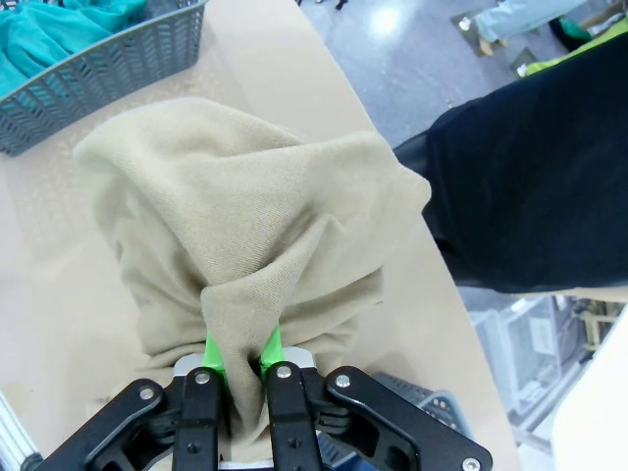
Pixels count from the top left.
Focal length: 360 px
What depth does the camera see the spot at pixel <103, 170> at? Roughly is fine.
5 inches or so.
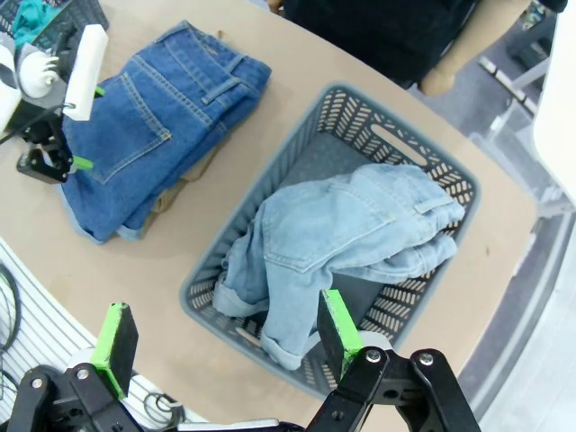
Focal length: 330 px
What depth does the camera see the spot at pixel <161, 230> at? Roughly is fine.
17 inches or so.
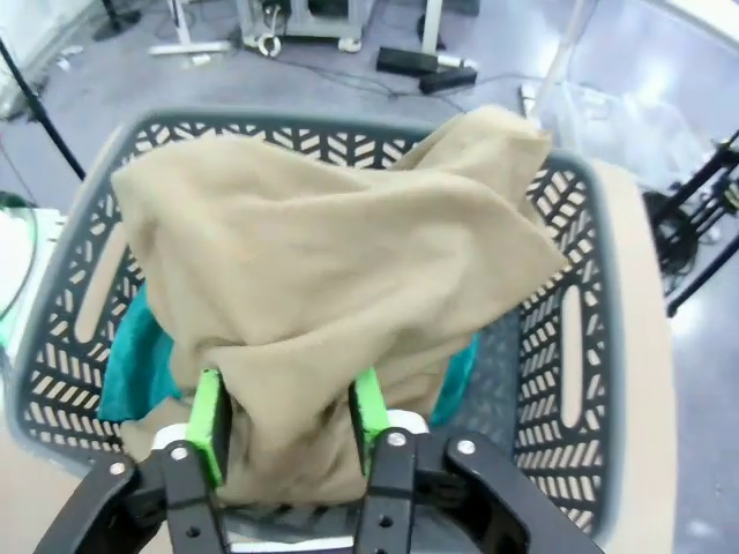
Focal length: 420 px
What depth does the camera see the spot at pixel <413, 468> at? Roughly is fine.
3 inches or so.
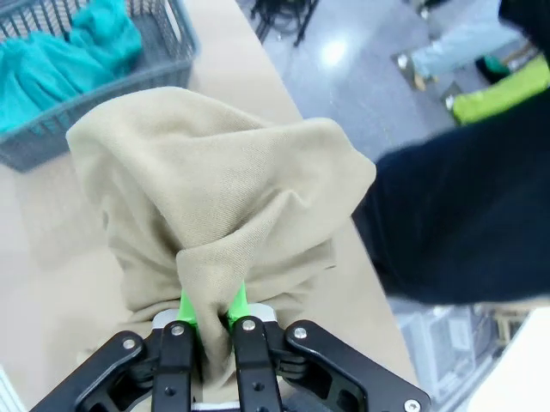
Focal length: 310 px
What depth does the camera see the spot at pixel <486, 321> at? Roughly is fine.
68 inches or so.
